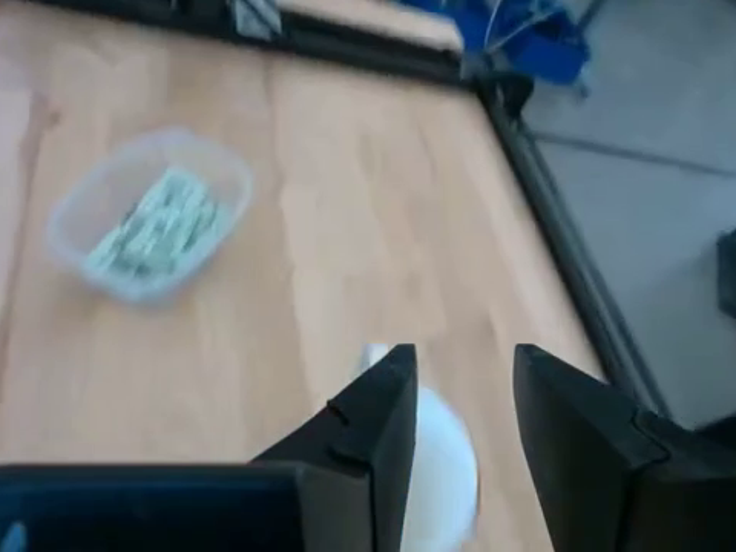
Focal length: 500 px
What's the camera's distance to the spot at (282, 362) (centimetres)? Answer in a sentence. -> From where the picture was taken, the spot at (282, 362) is about 38.4 cm away.
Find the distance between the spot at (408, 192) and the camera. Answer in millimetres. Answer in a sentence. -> From the viewpoint of this photo, the spot at (408, 192) is 536 mm away.
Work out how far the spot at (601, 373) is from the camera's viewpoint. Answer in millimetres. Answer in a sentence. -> The z-distance from the camera to the spot at (601, 373) is 488 mm.
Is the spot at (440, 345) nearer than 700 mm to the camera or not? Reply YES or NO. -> YES
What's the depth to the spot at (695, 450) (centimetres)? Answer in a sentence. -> The depth of the spot at (695, 450) is 5.7 cm.
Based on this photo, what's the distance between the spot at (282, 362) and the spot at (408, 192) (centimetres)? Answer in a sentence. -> From the spot at (282, 362) to the spot at (408, 192) it is 24.4 cm.
